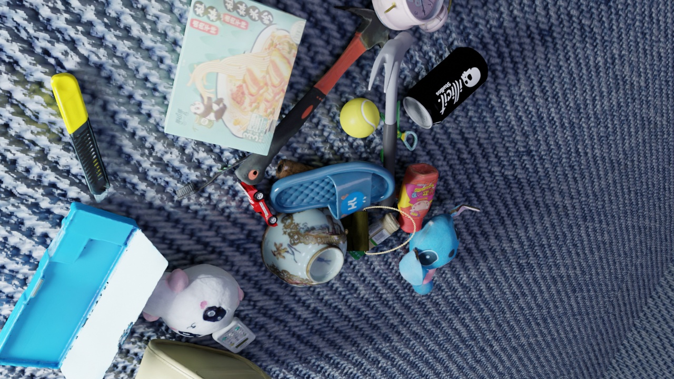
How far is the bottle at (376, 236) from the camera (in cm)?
93.0
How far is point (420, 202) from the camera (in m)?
0.896
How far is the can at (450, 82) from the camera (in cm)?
86.0
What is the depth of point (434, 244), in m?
0.969
